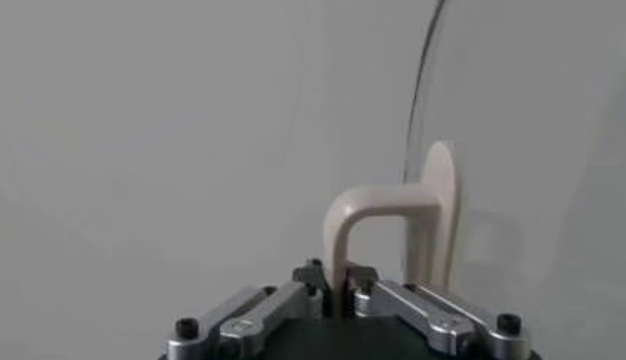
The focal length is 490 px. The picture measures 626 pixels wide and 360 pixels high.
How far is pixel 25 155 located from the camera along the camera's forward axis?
2.345ft

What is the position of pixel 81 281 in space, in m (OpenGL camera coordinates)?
(-0.353, -0.154, -0.741)

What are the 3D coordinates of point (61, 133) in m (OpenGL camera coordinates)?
(-0.369, 0.068, -0.701)

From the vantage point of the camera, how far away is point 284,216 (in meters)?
0.660

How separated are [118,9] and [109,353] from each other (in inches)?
20.35

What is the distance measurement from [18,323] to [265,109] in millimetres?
545

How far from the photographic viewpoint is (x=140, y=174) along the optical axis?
687mm

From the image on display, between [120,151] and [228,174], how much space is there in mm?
166

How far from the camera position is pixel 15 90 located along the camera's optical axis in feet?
2.282

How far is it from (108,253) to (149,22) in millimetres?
341

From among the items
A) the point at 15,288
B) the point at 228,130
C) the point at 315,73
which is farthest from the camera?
the point at 15,288

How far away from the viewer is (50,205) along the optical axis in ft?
2.376

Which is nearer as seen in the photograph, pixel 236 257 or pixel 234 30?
pixel 234 30

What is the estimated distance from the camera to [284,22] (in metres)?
0.596

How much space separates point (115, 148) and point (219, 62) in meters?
0.203

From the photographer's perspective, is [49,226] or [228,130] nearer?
[228,130]

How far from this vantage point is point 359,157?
61.8 cm

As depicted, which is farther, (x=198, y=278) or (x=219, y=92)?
(x=198, y=278)

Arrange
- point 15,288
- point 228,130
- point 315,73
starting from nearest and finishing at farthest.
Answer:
point 315,73 < point 228,130 < point 15,288

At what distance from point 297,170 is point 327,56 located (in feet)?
0.496

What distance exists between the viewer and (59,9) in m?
0.659

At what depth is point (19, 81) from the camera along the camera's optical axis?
69.2 cm

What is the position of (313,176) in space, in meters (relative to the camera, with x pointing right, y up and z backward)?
(0.001, 0.005, -0.637)
